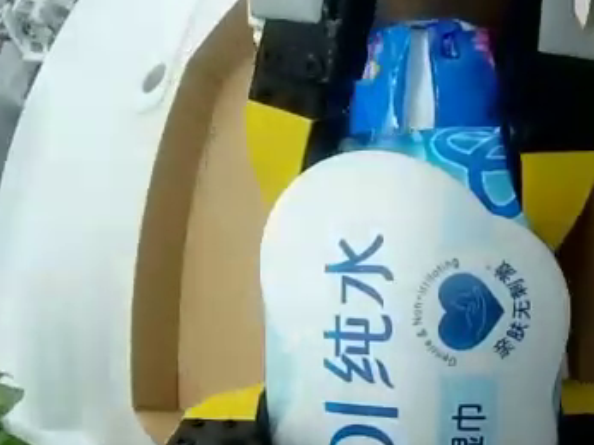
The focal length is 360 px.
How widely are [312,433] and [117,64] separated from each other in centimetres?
56.6

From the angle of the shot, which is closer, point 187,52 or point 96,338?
point 96,338

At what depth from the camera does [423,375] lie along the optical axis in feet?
0.235

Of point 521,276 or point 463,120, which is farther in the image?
point 463,120

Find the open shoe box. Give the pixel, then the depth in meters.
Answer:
(187, 226), 0.292 meters

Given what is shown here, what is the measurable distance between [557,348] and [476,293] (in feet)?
0.079

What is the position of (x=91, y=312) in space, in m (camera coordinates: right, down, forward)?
(-0.243, 0.096, 0.360)

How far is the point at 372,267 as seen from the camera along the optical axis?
8.1 cm

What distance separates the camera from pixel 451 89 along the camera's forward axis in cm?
18.4

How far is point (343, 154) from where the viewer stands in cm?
8.9

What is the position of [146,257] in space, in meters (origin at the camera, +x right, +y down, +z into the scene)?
(-0.120, 0.026, 0.268)

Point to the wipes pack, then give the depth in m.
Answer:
[411, 346], 0.074 m

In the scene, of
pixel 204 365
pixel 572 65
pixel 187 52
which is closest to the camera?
pixel 572 65

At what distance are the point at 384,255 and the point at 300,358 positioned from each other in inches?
1.28

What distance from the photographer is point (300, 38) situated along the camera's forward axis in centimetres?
8.2

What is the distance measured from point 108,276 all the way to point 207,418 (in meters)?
0.326

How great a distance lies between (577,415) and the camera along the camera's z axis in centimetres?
6.0

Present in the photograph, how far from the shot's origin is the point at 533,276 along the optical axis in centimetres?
6.7

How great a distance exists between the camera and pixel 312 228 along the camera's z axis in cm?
8.9
